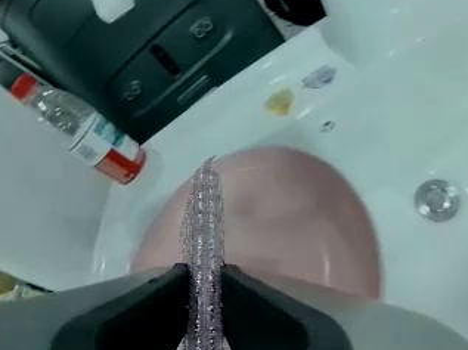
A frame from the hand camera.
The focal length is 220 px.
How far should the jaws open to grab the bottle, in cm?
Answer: 4.6
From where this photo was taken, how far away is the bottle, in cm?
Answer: 28.4
